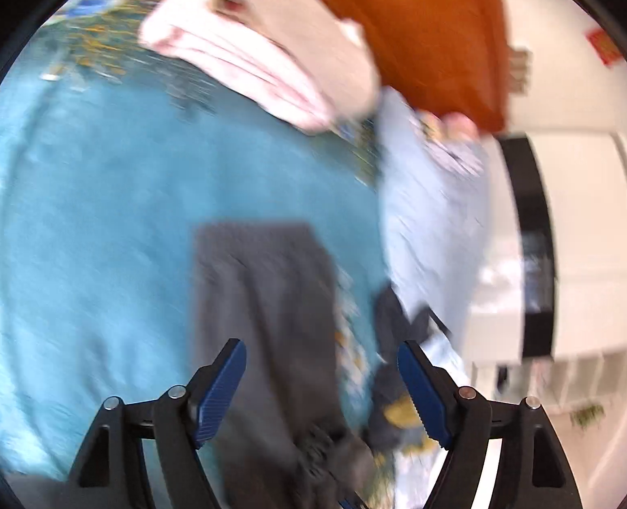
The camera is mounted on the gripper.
the point at (149, 372) vs the point at (521, 373) closest ... the point at (149, 372)
closer to viewer the point at (334, 145) vs the point at (156, 292) ... the point at (156, 292)
sensor-to-point at (281, 267) distance ... 28.3 centimeters
depth reading for the point at (498, 352) ... 132.9 centimeters
the point at (294, 383) z distance from camera ... 26.7 centimeters
the point at (521, 373) ↔ the point at (294, 383) distance ... 236.5 centimeters
